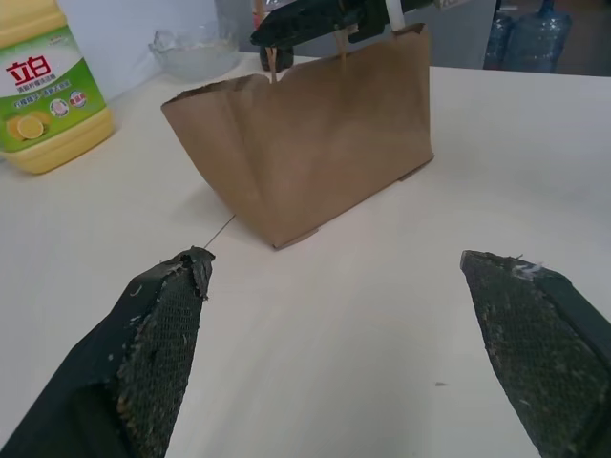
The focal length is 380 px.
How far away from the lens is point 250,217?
314mm

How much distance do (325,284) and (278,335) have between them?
56 mm

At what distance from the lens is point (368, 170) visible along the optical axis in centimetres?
35.9

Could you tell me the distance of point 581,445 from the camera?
61 millimetres

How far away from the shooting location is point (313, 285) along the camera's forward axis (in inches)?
11.90

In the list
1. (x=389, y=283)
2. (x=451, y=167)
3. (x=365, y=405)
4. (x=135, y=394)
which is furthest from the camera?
(x=451, y=167)

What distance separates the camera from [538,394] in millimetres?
71

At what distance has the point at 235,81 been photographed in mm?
300

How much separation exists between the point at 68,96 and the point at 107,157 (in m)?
0.086

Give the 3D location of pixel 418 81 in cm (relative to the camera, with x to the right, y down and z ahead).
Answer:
(11.0, -14.3, 36.2)

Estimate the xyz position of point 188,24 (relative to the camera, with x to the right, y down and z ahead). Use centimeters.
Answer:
(-23.3, -41.4, 75.4)

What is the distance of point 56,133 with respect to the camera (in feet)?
1.571

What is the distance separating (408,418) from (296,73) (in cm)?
26.9

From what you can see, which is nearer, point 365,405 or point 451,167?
point 365,405

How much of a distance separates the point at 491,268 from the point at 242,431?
7.65 inches

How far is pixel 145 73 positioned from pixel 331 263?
0.597 meters

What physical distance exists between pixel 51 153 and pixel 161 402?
53.0cm

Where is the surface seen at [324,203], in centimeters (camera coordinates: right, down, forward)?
(1.8, -2.3, 34.1)

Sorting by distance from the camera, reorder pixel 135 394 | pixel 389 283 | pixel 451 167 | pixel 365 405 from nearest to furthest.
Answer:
1. pixel 135 394
2. pixel 365 405
3. pixel 389 283
4. pixel 451 167

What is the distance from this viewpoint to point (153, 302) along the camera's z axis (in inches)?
2.75

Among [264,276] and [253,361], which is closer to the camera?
[253,361]

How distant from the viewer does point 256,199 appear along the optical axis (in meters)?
0.305

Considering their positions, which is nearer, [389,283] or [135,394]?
[135,394]
